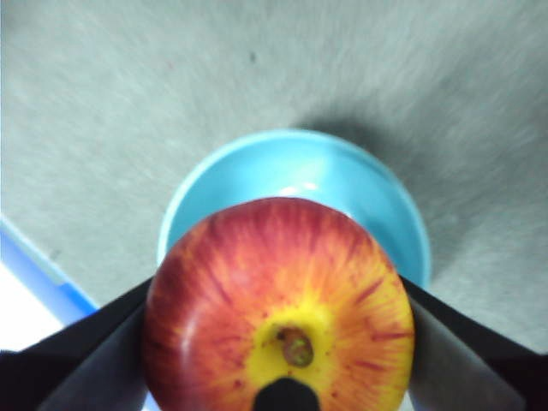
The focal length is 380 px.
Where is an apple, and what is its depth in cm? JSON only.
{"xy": [276, 288], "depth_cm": 8.3}
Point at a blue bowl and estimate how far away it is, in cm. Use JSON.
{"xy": [314, 166], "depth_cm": 20.1}
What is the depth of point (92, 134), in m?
0.238
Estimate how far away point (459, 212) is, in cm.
21.6
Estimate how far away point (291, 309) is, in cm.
8.3
